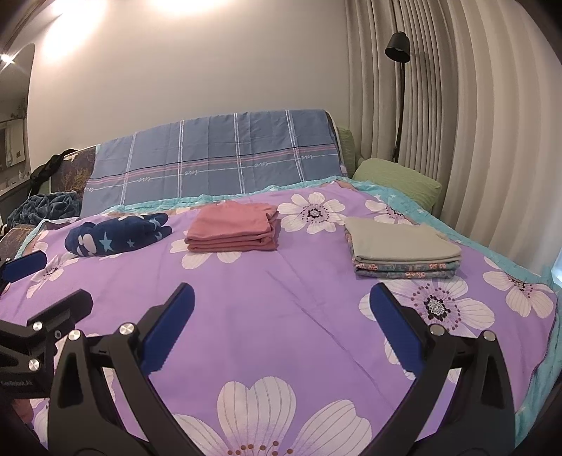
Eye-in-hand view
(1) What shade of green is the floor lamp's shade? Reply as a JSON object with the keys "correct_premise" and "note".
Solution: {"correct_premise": false, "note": "The lamp's shade is black, not green."}
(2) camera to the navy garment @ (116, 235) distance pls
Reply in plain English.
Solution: About 18 in from the camera.
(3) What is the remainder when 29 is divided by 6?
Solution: The remainder is 5.
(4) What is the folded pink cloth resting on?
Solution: The purple floral bedding
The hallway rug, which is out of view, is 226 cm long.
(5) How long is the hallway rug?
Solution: 226 cm
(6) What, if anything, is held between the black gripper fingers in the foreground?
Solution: Nothing
